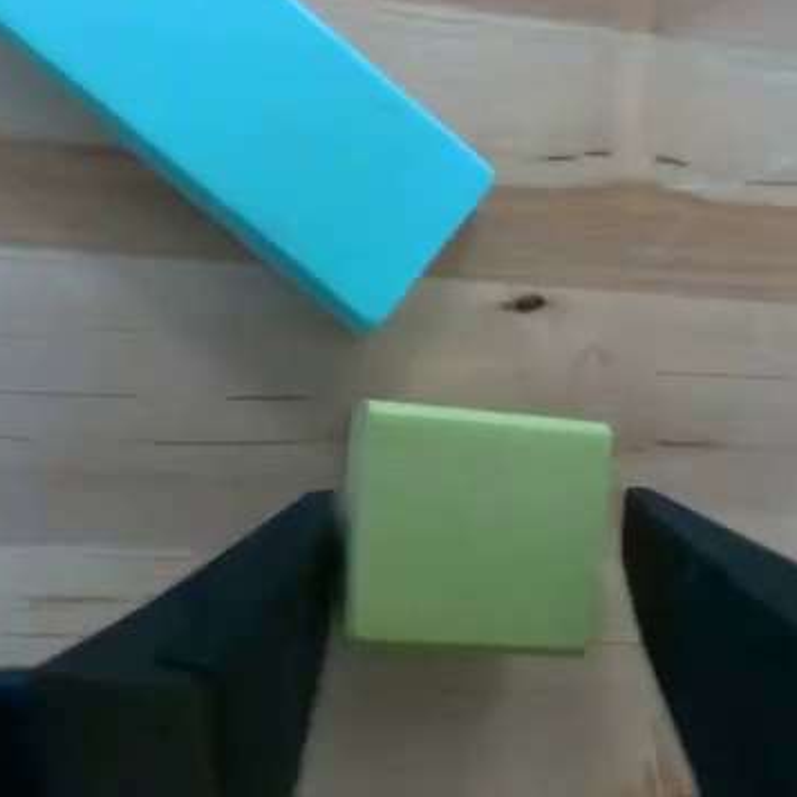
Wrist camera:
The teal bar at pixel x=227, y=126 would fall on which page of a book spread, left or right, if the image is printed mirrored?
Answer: Right
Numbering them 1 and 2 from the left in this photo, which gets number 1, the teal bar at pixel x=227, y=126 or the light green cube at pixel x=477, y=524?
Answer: The teal bar
